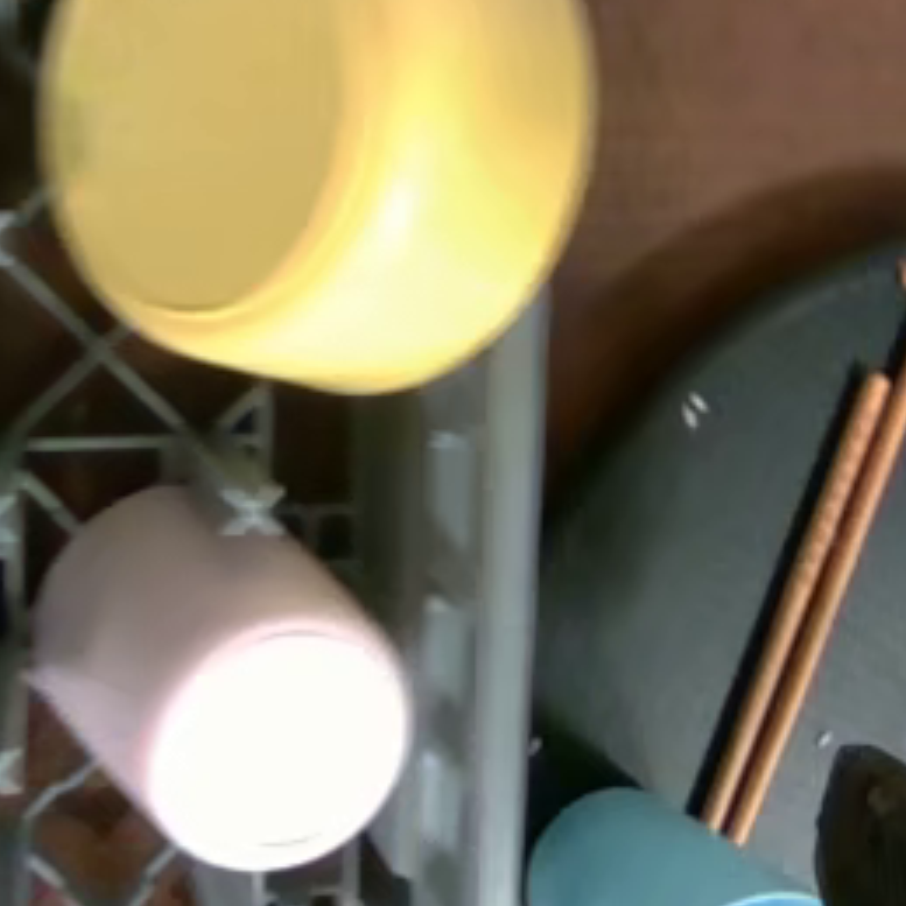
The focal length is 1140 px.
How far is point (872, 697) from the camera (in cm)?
39.3
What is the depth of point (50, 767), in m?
0.317
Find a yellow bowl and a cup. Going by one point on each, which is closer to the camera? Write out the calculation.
Yellow bowl: at (320, 96), depth ≈ 19.7 cm
Cup: at (218, 669), depth ≈ 21.9 cm
Depths: 19.7 < 21.9
Answer: yellow bowl
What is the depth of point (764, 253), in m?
0.363
